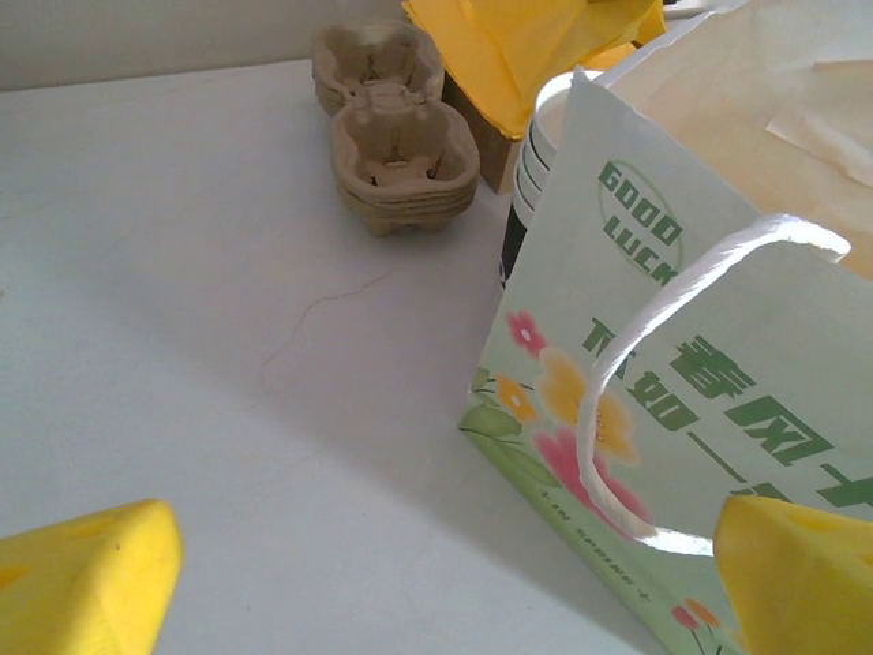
Determine the lateral and vertical displacement of the end effector required to align it with the white handle at x=774, y=228 in the end effector's frame. Use centimetres.
=> 5.3 right, 4.9 up
Gripper needs to go left or right to reach the pale green bag at x=744, y=396?
=> right
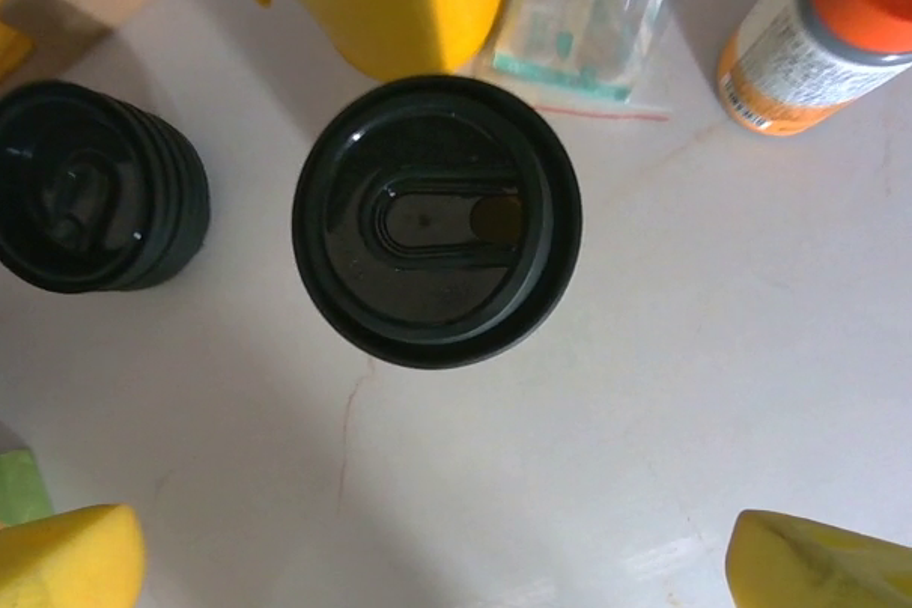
Determine the lateral and vertical displacement of the end effector required to align it with the black lid at x=438, y=200 in the end effector's frame. Use centimetres.
=> 0.1 right, 2.7 up
Gripper needs to go left or right to reach the plastic packet at x=578, y=30?
=> right
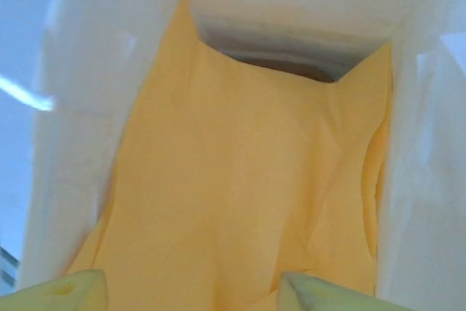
Gripper needs to go left or right to reach the yellow paper sheet at x=246, y=181?
=> right
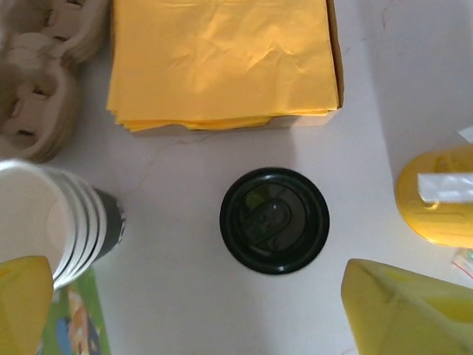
Gripper needs to go left or right to reach the round black lid at x=275, y=217?
=> right
